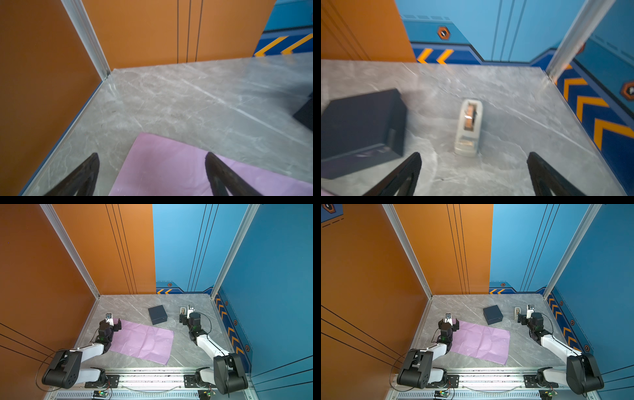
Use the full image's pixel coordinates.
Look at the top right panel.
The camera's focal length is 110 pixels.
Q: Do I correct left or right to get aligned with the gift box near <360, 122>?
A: left
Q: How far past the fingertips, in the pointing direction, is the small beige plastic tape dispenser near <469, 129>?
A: 0.128 m
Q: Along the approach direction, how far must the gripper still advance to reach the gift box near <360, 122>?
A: 0.102 m
